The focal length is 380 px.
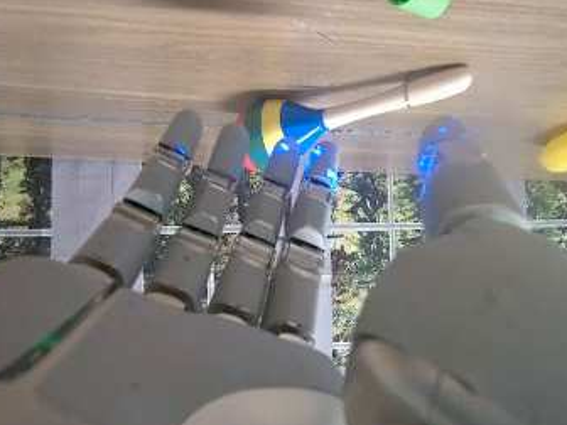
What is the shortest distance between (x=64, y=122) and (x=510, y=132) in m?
0.493

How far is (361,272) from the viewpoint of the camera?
2.268 ft

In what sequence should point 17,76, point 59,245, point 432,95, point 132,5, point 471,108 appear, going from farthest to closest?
point 59,245 > point 471,108 > point 17,76 > point 432,95 > point 132,5

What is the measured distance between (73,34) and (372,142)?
0.333 meters

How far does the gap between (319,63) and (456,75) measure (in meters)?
0.091

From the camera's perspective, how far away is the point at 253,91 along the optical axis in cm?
31.6

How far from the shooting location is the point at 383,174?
0.706 m

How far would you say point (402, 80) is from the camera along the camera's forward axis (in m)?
0.282

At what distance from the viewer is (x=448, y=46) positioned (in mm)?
232

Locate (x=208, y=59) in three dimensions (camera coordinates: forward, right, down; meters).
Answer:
(0.262, -0.051, -0.096)

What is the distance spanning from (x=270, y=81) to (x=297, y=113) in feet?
0.101

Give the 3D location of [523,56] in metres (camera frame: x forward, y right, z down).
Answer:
(0.242, 0.152, -0.091)

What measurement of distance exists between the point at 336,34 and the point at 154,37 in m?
0.110

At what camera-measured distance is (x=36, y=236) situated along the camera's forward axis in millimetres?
665

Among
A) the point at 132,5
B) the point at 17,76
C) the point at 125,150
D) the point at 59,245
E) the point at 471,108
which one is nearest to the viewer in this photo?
the point at 132,5

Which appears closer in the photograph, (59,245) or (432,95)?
(432,95)

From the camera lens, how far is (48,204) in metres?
0.666

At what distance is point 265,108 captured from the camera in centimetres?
31.0

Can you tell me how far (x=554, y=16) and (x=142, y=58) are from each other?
0.804 ft

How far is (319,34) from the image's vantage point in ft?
0.733

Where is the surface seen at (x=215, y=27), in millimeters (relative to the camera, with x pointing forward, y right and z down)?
(221, -39, -98)

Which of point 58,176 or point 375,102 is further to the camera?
point 58,176

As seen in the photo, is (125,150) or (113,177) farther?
(113,177)
